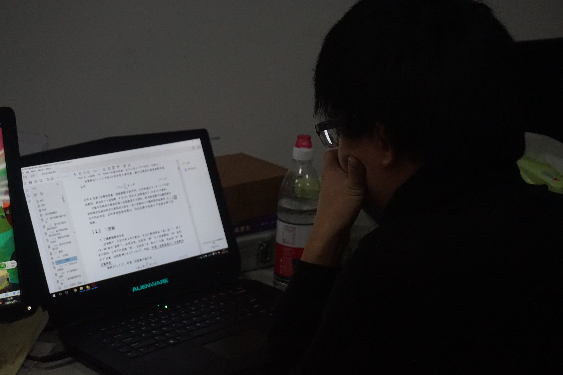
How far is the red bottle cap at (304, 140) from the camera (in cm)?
172.0
